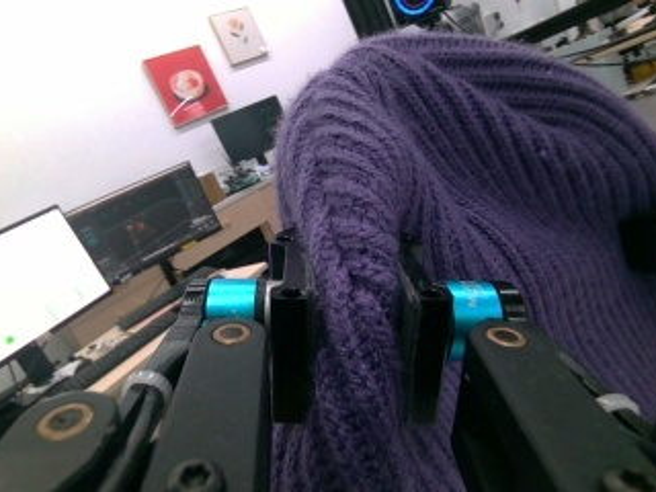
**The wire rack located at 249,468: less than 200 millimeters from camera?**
not found

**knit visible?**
yes

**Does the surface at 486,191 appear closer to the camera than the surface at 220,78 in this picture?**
yes

